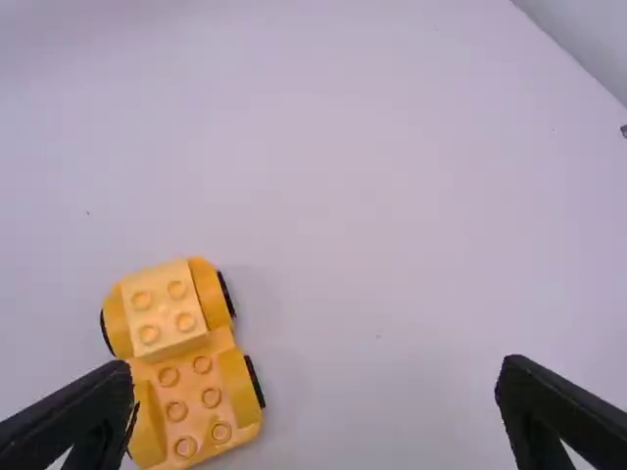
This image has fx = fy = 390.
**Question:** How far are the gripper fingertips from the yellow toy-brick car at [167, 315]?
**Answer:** 0.102 m

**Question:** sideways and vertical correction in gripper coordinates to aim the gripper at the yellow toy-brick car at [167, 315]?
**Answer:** 0.067 m left, then 0.033 m down

